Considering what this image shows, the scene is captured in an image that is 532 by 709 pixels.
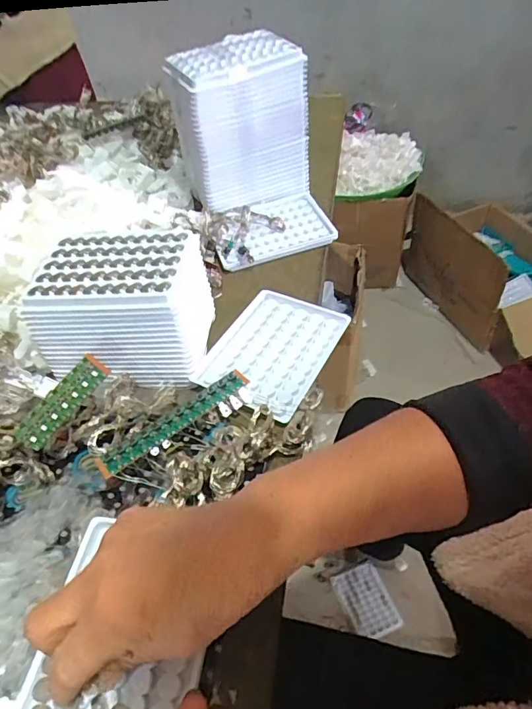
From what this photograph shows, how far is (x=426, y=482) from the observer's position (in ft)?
0.853

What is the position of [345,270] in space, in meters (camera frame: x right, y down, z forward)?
(0.203, -0.213, 1.195)

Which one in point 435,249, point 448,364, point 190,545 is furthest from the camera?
point 448,364

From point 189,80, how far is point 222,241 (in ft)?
0.516

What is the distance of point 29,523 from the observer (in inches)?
12.71

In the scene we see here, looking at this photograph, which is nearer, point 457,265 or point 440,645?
point 440,645

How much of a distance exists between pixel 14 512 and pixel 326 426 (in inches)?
35.46

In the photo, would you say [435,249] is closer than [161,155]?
No

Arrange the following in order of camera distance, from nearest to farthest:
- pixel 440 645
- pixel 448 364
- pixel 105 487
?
1. pixel 105 487
2. pixel 440 645
3. pixel 448 364

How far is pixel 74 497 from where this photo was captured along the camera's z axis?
337 millimetres

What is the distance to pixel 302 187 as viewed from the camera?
22.42 inches

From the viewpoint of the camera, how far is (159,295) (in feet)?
1.141

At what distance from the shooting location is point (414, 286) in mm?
1467

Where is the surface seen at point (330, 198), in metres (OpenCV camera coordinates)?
(0.091, -0.221, 0.664)

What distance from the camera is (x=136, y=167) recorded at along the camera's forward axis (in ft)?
2.019

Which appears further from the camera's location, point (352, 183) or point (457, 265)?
point (352, 183)

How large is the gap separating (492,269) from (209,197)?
96.1cm

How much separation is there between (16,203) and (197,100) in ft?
0.724

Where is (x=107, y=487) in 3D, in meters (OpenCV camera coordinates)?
(-0.116, 0.097, 0.342)

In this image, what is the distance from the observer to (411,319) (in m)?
1.411

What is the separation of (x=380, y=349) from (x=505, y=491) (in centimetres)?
106.7

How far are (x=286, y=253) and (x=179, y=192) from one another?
0.635ft

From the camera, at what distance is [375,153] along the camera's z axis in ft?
4.519
